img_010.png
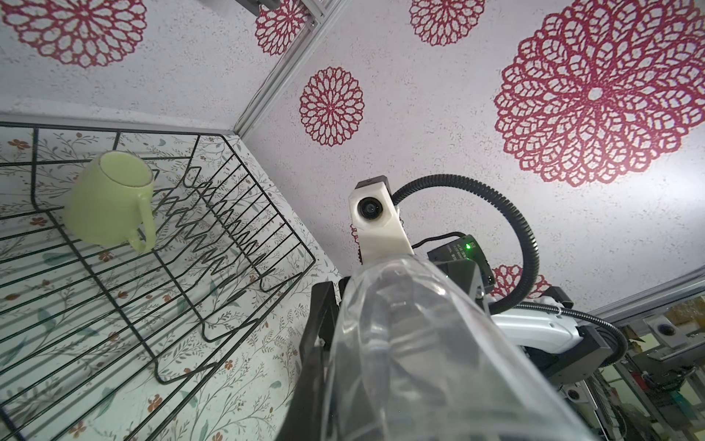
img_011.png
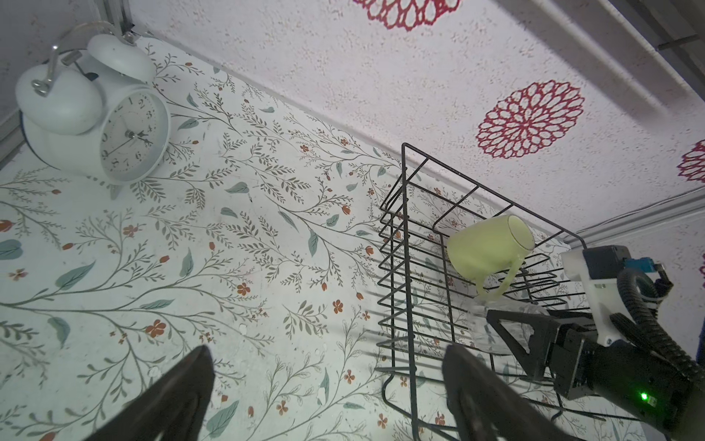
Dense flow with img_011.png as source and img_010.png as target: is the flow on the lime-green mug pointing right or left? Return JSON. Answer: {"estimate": "left"}
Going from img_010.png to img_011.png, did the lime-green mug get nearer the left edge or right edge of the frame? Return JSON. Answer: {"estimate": "right edge"}
